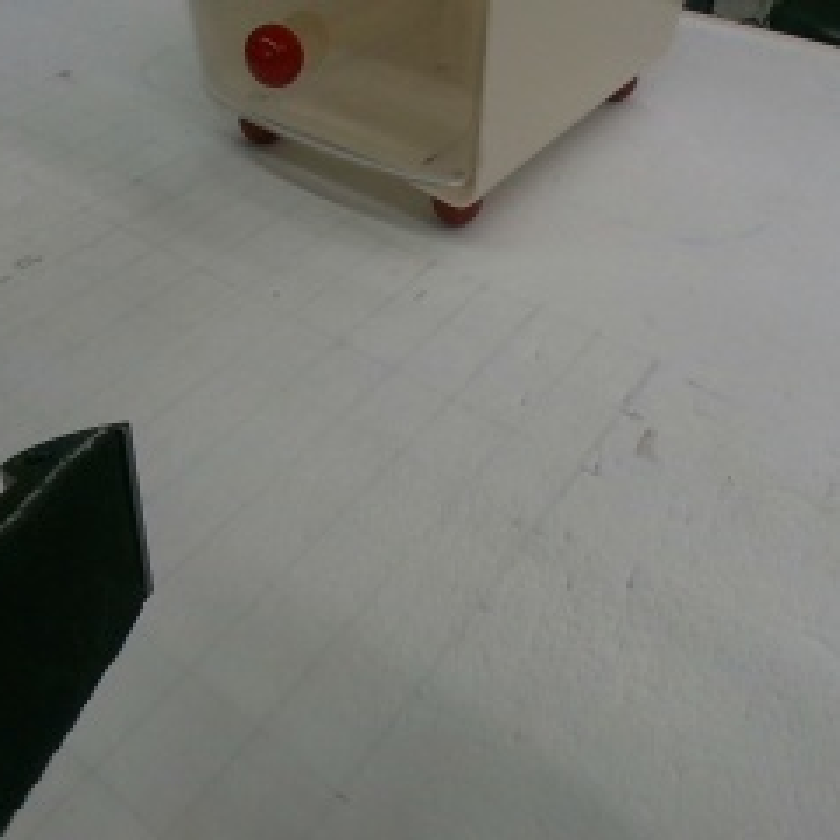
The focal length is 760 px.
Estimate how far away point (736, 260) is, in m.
0.25
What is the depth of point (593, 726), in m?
0.15
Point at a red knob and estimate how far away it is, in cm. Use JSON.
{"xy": [271, 50], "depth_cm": 22.0}
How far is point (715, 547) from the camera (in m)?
0.17
